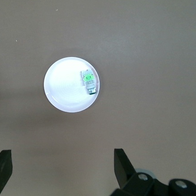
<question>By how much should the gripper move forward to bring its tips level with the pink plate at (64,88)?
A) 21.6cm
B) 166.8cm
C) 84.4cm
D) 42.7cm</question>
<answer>D)</answer>
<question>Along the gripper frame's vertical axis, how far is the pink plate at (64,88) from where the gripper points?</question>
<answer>up by 1.2cm</answer>
